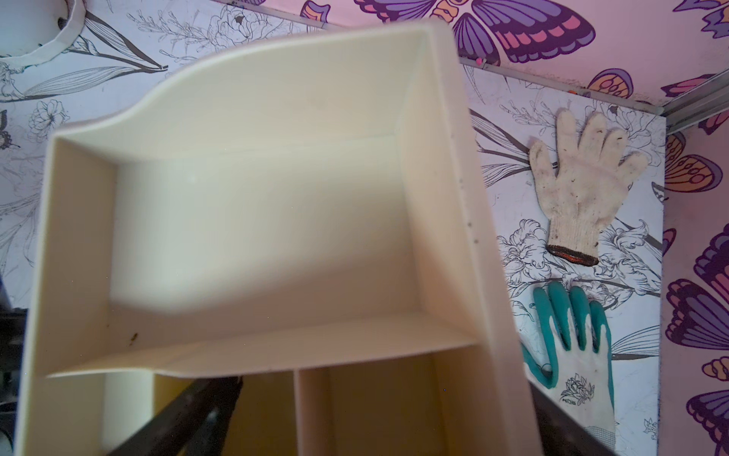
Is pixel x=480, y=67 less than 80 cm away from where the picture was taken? yes
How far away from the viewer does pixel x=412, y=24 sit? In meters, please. About 0.075 m.
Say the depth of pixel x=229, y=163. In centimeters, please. Pixel x=229, y=163 sits about 12.6 cm away.
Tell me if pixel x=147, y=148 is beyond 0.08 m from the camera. yes
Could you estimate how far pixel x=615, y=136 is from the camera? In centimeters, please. Around 38.6 cm.
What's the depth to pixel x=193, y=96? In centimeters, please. Depth: 8.9 cm.
